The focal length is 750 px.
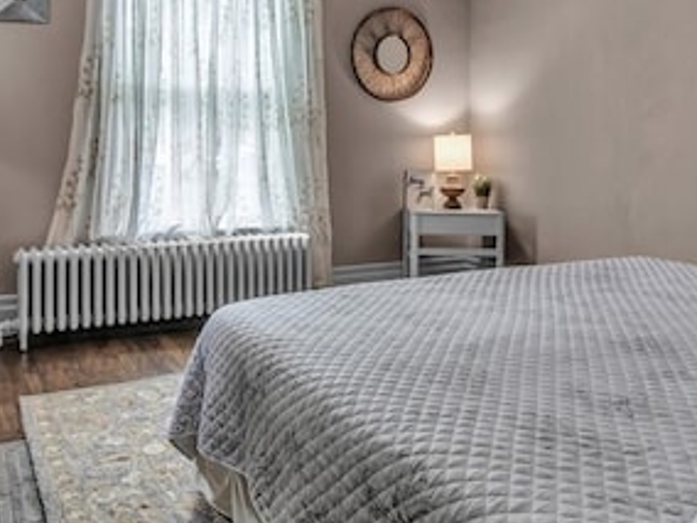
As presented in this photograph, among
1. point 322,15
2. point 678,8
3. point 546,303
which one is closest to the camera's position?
point 546,303

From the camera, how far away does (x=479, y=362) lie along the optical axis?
1.65 meters

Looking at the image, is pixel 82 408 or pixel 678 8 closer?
pixel 82 408

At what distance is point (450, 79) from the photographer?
499 cm

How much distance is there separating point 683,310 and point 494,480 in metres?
1.24

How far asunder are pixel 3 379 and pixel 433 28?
10.9 ft

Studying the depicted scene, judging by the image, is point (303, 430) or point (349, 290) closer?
point (303, 430)

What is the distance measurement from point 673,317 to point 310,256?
267cm

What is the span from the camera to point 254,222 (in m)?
4.34

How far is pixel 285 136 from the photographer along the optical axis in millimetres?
4329

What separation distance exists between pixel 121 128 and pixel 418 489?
3.16 m

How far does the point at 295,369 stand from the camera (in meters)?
1.61

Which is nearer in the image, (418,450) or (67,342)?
(418,450)

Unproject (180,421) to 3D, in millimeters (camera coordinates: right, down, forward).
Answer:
(-472, 434, 2124)

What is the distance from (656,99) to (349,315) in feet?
8.61

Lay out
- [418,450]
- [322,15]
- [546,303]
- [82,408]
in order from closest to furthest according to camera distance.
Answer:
[418,450] → [546,303] → [82,408] → [322,15]

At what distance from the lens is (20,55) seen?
11.9 feet

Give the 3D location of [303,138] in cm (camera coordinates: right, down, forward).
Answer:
(-27, -73, 438)

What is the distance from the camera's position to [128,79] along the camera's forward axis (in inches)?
151

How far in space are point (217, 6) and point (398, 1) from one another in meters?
1.30

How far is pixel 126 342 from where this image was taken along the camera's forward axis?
3962 mm

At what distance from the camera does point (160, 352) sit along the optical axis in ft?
12.5

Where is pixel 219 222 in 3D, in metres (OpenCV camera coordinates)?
(-0.74, -0.23, 4.23)
